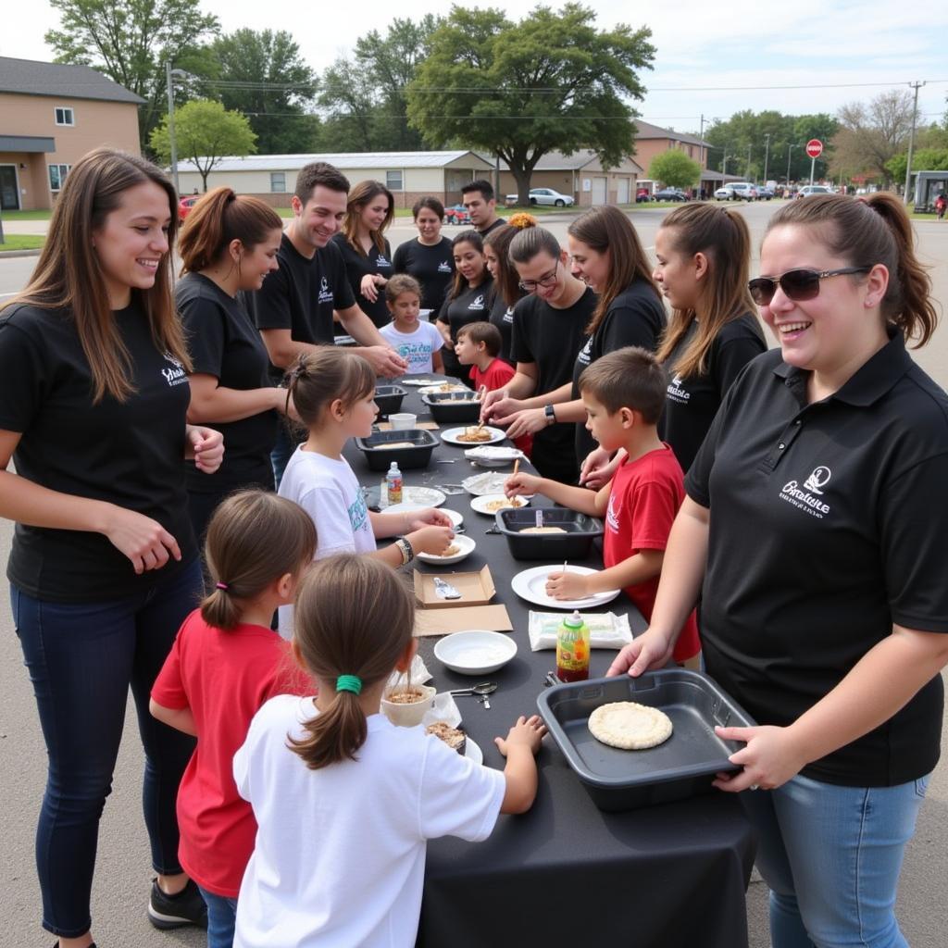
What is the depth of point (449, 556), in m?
2.848
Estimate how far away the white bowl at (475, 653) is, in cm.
220.5
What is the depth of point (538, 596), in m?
2.568
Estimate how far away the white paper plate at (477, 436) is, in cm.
454.3
